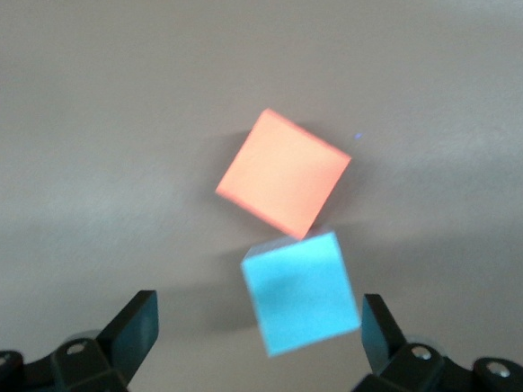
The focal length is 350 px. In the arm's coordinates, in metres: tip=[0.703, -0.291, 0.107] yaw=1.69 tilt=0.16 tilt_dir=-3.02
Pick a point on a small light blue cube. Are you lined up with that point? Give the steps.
Small light blue cube: pixel (301, 290)
Going straight down, the gripper lands at: (266, 286)
Gap right in the picture ≈ 0.023 m
Gap up in the picture ≈ -0.004 m
Picture right, in the arm's axes = (cos(yaw), sin(yaw)) = (cos(1.69), sin(1.69)) = (-0.119, 0.993)
Picture up, in the arm's axes = (-sin(yaw), cos(yaw)) = (-0.993, -0.119)
Move = gap right × picture right + gap up × picture up = 0.023 × (-0.119, 0.993) + (-0.004) × (-0.993, -0.119) = (0.001, 0.023) m
New position = tip + move = (0.703, -0.291) + (0.001, 0.023) = (0.704, -0.268) m
Length of the move = √(0.001² + 0.023²) = 0.023 m
Lined up (within 0.02 m)? 0.023 ≥ 0.02, so no
